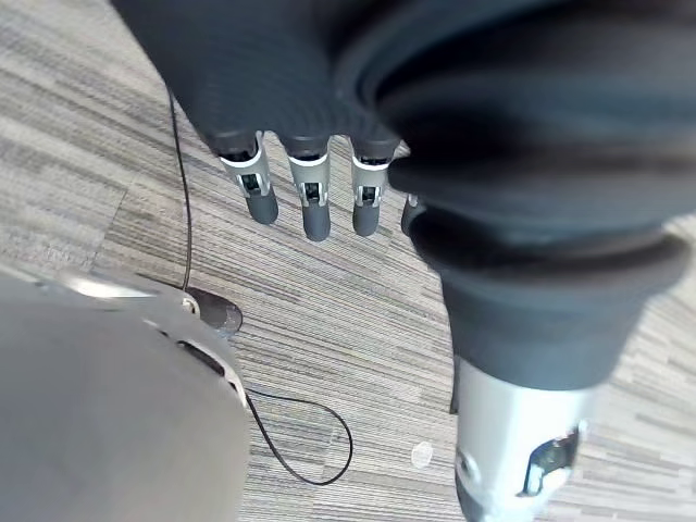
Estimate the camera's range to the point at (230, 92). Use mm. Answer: approximately 89 mm
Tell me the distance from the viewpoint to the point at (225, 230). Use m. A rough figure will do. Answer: approximately 0.52 m
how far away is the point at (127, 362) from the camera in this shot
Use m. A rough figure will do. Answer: approximately 0.15 m
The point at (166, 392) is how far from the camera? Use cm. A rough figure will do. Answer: approximately 15 cm
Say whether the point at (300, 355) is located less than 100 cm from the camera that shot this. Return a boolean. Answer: true
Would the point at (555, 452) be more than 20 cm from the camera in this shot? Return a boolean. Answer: false
